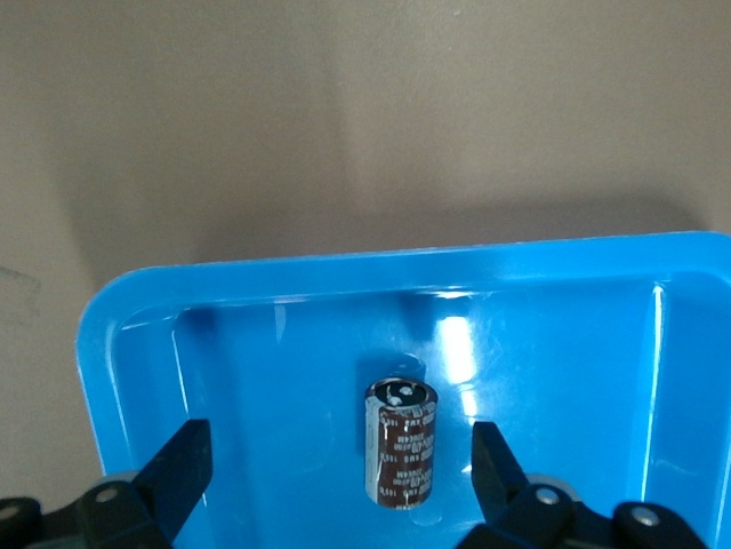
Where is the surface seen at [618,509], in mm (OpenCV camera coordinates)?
(57, 52, 99)

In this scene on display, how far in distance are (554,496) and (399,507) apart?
0.09m

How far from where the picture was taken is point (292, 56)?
0.551ft

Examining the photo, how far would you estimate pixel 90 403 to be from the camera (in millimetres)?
168

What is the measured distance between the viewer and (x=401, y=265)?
154mm

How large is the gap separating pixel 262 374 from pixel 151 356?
0.05 metres

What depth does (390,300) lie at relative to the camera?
0.617 feet

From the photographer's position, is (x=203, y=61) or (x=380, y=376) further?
(x=380, y=376)

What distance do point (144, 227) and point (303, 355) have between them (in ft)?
0.28

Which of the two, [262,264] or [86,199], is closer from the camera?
[262,264]

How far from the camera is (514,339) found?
0.634 ft

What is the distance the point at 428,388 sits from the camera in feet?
0.62

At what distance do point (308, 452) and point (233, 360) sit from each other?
0.06 meters

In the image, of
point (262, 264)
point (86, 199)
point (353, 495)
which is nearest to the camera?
point (262, 264)

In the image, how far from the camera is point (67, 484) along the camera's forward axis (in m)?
0.21

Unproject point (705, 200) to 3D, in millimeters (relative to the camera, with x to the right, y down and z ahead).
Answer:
(140, -33, 183)

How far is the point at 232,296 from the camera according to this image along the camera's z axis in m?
0.16

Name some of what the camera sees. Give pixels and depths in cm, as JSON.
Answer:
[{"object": "brown capacitor", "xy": [400, 444], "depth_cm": 17.2}]
